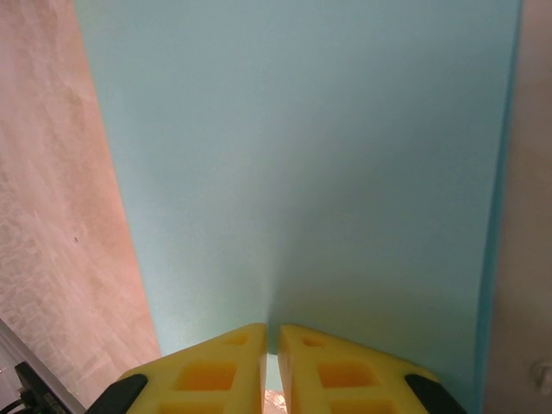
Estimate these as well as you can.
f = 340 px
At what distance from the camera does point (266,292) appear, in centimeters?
9 centimeters

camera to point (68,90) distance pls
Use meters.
0.12 meters

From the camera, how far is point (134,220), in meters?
0.12 meters

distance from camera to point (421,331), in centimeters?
7 centimeters

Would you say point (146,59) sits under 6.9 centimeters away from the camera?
no

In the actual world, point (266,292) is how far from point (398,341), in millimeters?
34 millimeters

